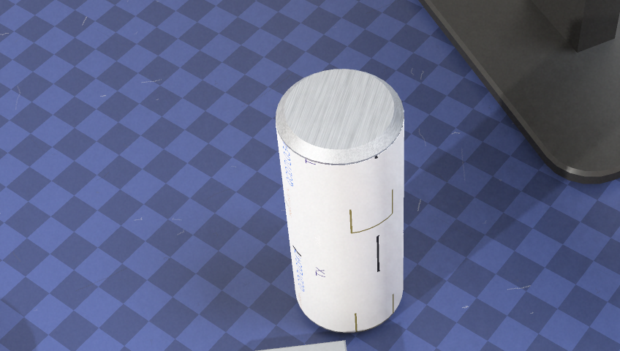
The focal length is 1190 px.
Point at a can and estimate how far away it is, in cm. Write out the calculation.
Pixel: (343, 197)
Edges: (284, 201), (403, 201)
Apparent size = 403 - 284 = 119 px
Actual size ≈ 5.1 cm
Distance from the camera = focal length · actual size / apparent size = 1190 · 5.1 / 119 = 51.0 cm
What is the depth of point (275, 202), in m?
0.63
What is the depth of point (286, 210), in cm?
52.9
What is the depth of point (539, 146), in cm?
63.4
